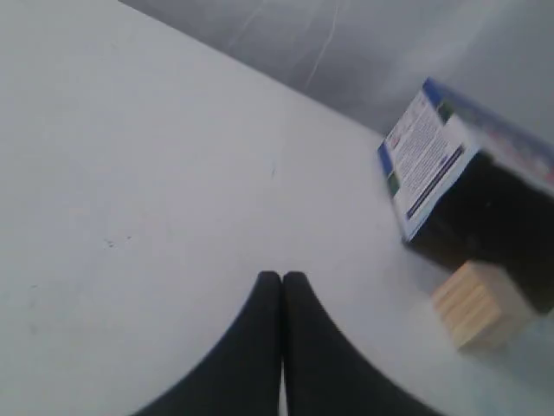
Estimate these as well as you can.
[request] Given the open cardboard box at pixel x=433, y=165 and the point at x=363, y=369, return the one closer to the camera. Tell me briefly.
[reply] I'd say the point at x=363, y=369.
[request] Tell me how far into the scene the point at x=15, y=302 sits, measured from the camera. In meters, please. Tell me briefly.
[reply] It's 0.234 m away.
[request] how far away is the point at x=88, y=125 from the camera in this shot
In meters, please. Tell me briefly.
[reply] It's roughly 0.384 m from the lens.
